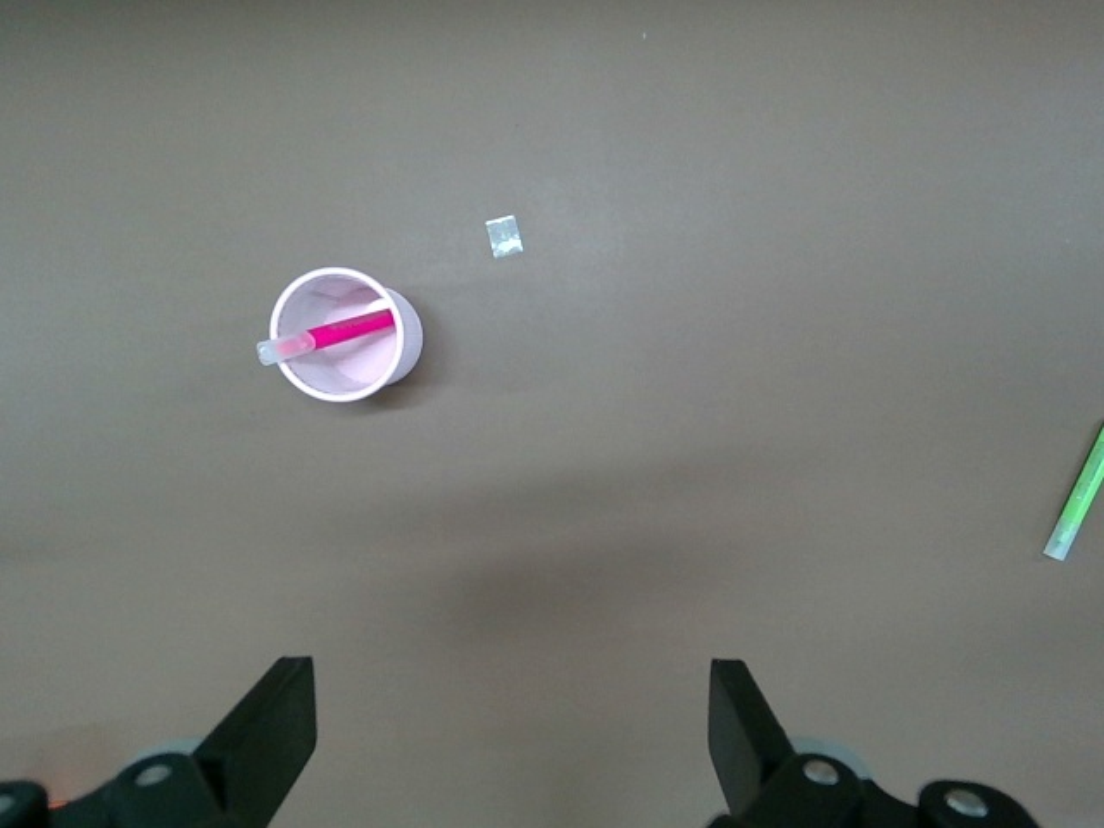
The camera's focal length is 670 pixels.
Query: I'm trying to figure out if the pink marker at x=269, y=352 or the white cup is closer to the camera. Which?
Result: The pink marker.
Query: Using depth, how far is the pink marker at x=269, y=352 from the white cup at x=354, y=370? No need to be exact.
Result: About 10cm.
